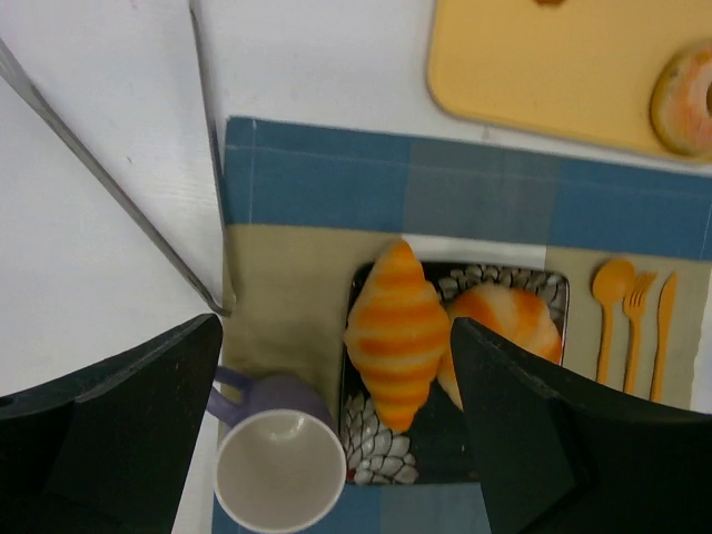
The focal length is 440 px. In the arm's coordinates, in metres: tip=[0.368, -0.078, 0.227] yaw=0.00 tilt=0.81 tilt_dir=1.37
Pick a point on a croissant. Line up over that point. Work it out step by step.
Croissant: pixel (396, 334)
Where the gripper would land: (294, 272)
Offset right in the image ≈ 0.066 m
Offset up in the image ≈ -0.039 m
Image right, in the arm's axes = (cos(yaw), sin(yaw)) = (cos(0.00), sin(0.00)) = (1.000, 0.000)
Image up, in the arm's axes = (-sin(yaw), cos(yaw)) = (0.000, 1.000)
Move = offset right × image right + offset up × image up = 0.066 × (1.000, 0.000) + (-0.039) × (0.000, 1.000) = (0.066, -0.039) m
Target = tip + move = (0.368, -0.078) + (0.066, -0.039) = (0.434, -0.117) m
Length of the move = √(0.066² + (-0.039)²) = 0.077 m
Lined up already (within 0.02 m)? 0.077 ≥ 0.02, so no
